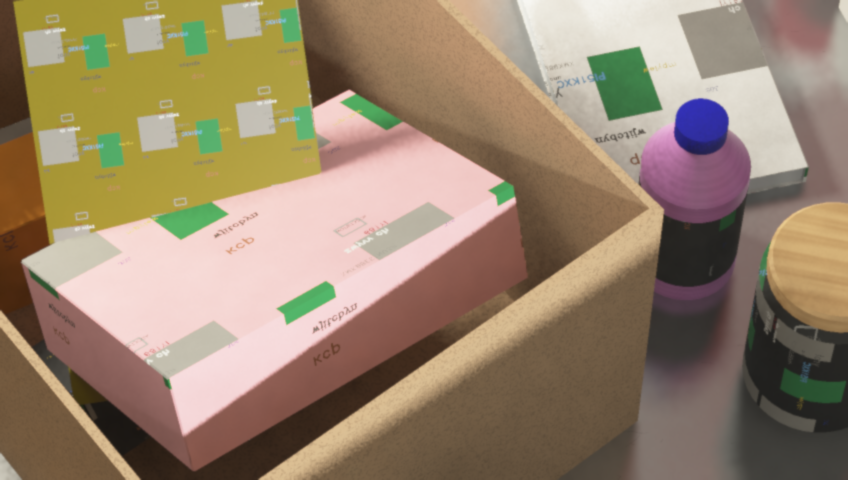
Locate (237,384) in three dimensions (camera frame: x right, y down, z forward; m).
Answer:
(-0.093, 0.072, 1.254)

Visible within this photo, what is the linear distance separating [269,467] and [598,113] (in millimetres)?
310

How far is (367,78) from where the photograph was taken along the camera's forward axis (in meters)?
1.490

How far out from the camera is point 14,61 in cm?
151.1

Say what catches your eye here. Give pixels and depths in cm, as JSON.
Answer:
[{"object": "bottle", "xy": [696, 198], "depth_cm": 141.2}]

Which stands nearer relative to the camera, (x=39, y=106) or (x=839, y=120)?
(x=39, y=106)

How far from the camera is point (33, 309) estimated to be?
1.495 meters

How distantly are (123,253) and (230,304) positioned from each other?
8.5 centimetres

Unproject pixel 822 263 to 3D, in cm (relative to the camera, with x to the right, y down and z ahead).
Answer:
(21.7, 1.3, 136.1)

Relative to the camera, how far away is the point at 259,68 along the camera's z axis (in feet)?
4.422

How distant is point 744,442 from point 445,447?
0.753 feet

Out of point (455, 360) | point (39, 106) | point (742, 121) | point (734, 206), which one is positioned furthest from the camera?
point (742, 121)

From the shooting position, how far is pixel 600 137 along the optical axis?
154.2cm

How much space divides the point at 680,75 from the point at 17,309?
43.4cm

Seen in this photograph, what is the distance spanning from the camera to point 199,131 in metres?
1.346

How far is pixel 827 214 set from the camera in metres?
1.379

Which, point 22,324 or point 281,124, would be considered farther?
point 22,324

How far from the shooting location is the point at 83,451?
123.7cm
